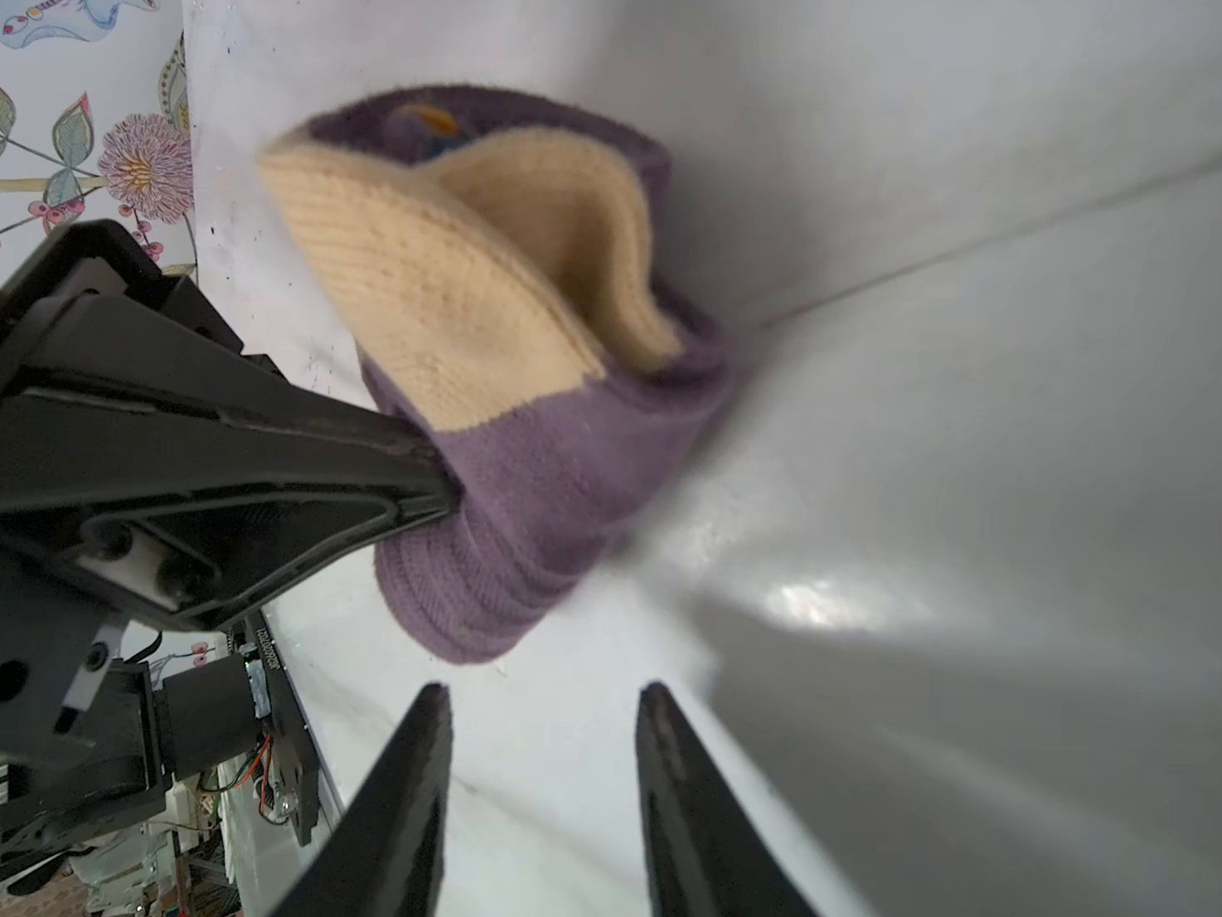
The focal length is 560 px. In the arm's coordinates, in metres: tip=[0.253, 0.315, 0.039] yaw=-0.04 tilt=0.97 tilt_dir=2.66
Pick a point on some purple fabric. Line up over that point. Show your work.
Purple fabric: pixel (560, 469)
Where the gripper would land: (643, 654)
Error right in the image ≈ 0.005 m (measured parallel to the ground, though from here the point appears left of the landing spot)
Error up in the image ≈ 0.041 m
Image right, in the arm's axes = (cos(yaw), sin(yaw)) = (cos(-0.04), sin(-0.04)) = (0.999, -0.040)
Image up, in the arm's axes = (-sin(yaw), cos(yaw)) = (0.040, 0.999)
Move = error right × image right + error up × image up = 0.005 × (0.999, -0.040) + 0.041 × (0.040, 0.999) = (0.007, 0.041) m
Target = tip + move = (0.253, 0.315) + (0.007, 0.041) = (0.260, 0.356) m
Distance to move = √(0.007² + 0.041²) = 0.042 m
Already lined up (within 0.02 m)? 0.042 ≥ 0.02, so no
